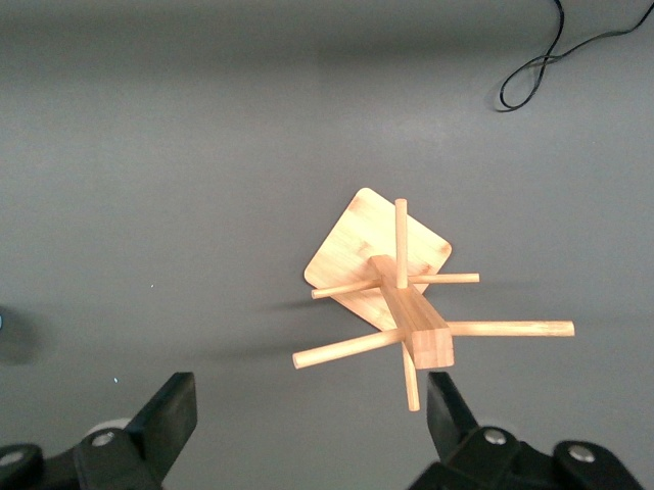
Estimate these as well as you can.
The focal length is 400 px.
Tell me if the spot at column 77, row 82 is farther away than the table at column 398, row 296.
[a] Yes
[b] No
[a]
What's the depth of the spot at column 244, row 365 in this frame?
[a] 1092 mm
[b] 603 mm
[b]
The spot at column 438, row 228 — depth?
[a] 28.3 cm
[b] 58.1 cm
[b]
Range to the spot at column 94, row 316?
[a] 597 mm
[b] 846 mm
[a]
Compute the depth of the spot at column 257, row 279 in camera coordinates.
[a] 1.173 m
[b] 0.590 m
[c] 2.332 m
[b]
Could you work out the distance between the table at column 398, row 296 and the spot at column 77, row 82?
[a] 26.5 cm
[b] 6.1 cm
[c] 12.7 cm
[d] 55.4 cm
[d]
